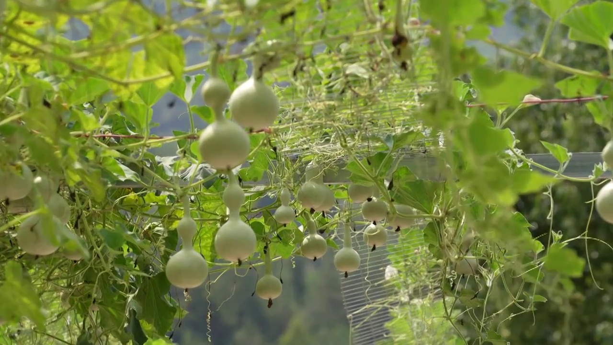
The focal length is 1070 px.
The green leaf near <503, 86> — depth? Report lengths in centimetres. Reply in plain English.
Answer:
From where the picture was taken, the green leaf near <503, 86> is about 152.0 centimetres away.
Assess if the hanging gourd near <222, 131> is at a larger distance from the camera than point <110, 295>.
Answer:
nope
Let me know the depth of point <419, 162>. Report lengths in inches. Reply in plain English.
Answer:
The z-distance from the camera to point <419, 162> is 105.1 inches.
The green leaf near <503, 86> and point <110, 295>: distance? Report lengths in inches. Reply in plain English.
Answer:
The green leaf near <503, 86> and point <110, 295> are 55.5 inches apart.
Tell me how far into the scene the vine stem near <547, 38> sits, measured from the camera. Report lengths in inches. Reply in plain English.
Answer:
Along the camera's viewing axis, the vine stem near <547, 38> is 73.3 inches out.
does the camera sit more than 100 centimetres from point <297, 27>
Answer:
yep
